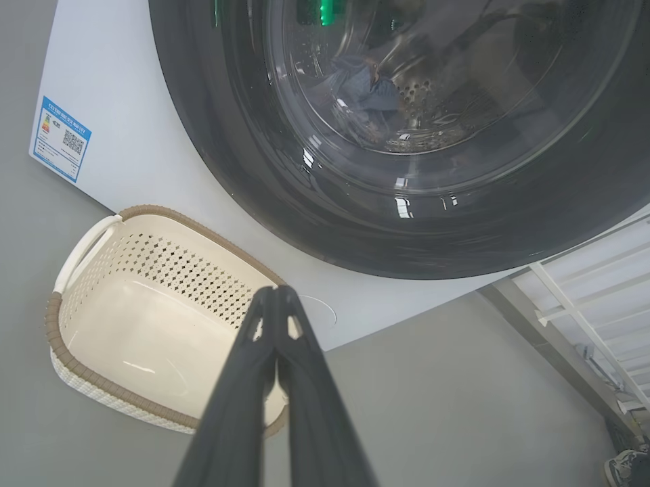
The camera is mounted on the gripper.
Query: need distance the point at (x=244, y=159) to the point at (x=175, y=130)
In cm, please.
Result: 9.9 cm
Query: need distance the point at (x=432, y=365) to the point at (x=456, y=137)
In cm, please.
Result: 66.0 cm
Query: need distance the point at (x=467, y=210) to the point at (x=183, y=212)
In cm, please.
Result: 34.4 cm
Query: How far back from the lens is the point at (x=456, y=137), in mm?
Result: 362 mm
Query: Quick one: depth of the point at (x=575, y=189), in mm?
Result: 315 mm
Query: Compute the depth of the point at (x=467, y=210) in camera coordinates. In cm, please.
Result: 35.1 cm
